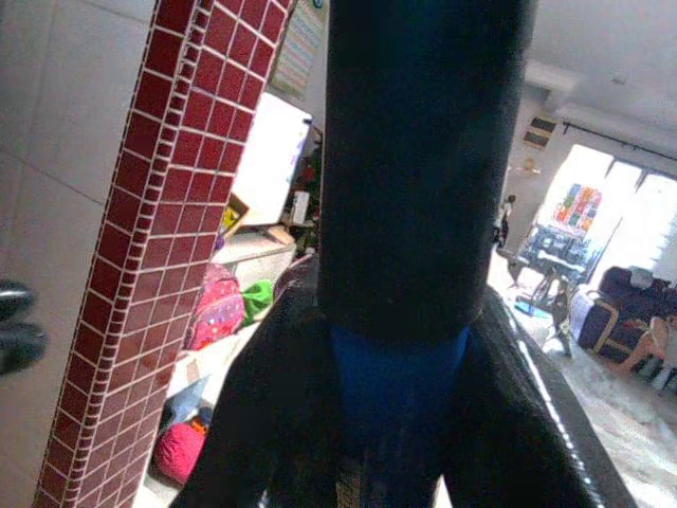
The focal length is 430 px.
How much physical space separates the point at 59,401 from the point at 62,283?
18.2cm

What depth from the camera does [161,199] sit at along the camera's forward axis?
55.7 cm

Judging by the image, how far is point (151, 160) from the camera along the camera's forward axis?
52.5 cm

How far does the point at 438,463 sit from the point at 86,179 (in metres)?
0.628

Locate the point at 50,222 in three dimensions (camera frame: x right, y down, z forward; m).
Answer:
(-0.413, -0.035, 0.614)

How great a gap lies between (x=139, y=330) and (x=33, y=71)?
15.29 inches

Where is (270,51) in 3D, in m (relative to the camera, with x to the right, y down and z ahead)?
(-0.101, -0.287, 0.630)

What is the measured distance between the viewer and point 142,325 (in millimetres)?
635

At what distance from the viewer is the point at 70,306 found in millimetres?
614

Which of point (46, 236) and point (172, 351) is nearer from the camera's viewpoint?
point (46, 236)

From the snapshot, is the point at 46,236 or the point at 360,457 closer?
the point at 360,457

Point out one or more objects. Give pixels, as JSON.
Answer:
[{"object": "black-gripped blue broom handle", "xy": [418, 159]}]

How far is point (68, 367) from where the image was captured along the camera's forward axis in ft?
2.053

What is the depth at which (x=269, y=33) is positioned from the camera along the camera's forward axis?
610mm

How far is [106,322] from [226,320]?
434 millimetres

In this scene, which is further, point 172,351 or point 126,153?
point 172,351

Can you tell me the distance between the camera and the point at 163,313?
26.50 inches

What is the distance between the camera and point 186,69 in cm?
50.0
